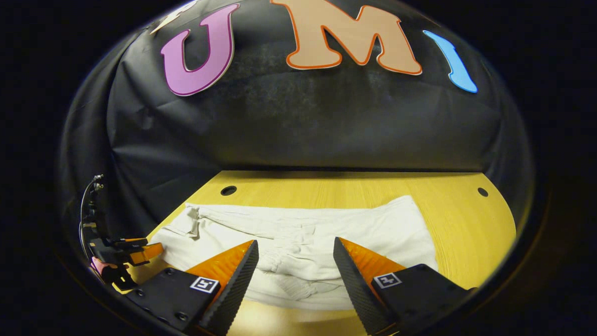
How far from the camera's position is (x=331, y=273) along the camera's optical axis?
18.7 cm

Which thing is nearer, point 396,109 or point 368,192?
point 396,109

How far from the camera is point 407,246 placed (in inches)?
7.93

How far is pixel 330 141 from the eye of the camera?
1.265ft

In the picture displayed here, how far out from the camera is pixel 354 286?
7.4 centimetres

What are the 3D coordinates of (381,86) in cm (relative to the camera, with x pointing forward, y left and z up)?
(28.5, -18.8, 21.2)

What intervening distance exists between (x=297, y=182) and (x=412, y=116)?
0.38 meters

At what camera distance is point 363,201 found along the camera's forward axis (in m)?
0.36

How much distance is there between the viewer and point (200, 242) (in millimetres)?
252

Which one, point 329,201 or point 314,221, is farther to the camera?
point 329,201

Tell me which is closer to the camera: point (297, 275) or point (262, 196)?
point (297, 275)

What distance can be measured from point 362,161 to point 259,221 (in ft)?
1.02

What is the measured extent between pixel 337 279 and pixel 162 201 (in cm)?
59.4

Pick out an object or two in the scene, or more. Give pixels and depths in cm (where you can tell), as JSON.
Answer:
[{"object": "table", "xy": [462, 227]}, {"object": "trousers", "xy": [303, 236], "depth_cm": 26.4}]

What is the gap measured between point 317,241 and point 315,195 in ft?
0.51

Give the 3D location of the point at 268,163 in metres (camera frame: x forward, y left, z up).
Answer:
(0.451, 0.084, 0.017)

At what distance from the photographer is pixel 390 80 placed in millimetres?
271

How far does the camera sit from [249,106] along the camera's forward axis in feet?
1.09
